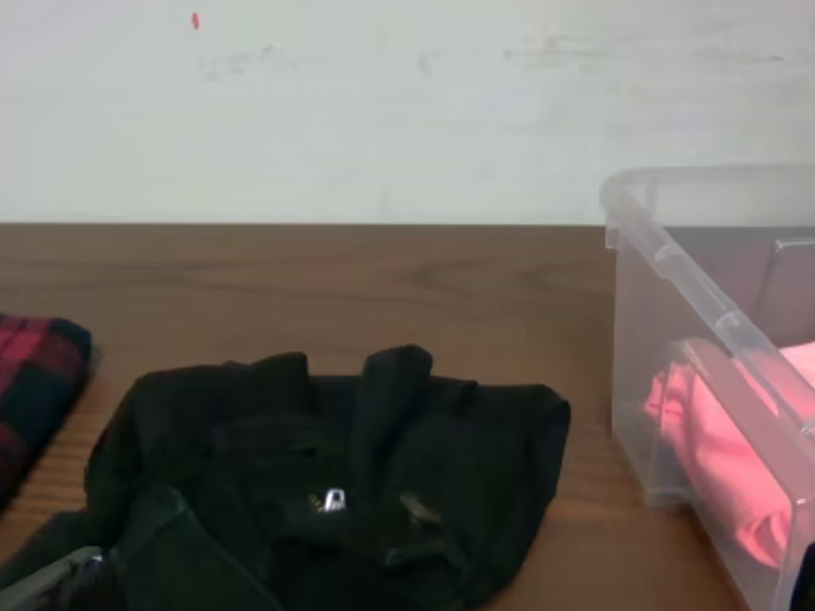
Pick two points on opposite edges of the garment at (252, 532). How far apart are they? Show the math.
True size ≈ 18.4 cm
Edge pixels: (42, 530), (533, 536)
Size in the image = √((533 - 42)² + (536 - 530)²) = 491 px
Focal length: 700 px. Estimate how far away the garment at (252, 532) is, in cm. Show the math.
Distance from the camera = focal length · true size / size in the image = 700 · 18.4 / 491 = 26.2 cm
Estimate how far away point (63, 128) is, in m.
0.57
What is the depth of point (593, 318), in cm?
47.3
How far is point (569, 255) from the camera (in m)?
0.56
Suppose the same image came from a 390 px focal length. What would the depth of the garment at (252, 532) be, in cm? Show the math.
Distance from the camera = focal length · true size / size in the image = 390 · 18.4 / 491 = 14.6 cm
